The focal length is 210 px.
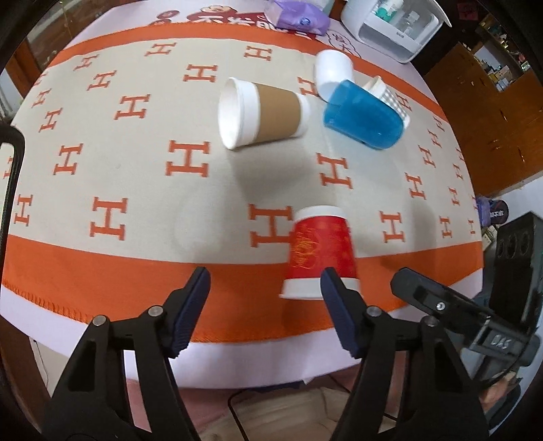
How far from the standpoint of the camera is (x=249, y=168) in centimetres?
22.6

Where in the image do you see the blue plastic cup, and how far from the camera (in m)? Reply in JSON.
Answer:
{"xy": [365, 118], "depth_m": 0.229}

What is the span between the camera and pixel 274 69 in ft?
0.932

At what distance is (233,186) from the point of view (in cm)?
21.7

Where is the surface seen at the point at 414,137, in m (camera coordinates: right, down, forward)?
(0.311, -0.160, 0.337)

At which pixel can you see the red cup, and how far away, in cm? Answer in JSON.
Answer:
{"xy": [319, 253], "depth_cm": 15.7}

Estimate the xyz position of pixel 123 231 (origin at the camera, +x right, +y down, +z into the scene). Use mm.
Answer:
(-146, 18, 176)

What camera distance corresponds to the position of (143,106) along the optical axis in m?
0.214

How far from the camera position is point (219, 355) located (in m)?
0.168

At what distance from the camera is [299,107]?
7.86 inches

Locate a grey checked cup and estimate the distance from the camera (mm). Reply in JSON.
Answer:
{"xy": [389, 95], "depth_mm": 245}

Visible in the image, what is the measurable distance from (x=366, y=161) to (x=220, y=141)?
0.671 ft

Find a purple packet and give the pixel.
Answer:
(297, 15)

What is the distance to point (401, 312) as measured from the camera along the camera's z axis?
22.8cm

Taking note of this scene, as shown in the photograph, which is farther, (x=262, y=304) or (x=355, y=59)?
(x=355, y=59)

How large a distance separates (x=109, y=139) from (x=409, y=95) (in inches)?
26.02

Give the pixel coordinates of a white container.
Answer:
[390,26]

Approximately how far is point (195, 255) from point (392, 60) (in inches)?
30.75

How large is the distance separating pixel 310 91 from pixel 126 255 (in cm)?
33.6

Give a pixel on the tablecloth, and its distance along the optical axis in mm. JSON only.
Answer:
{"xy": [135, 189], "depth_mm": 189}

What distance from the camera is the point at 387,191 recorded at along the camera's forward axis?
0.887 feet

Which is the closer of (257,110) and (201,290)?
(201,290)

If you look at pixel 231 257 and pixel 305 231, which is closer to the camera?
pixel 305 231
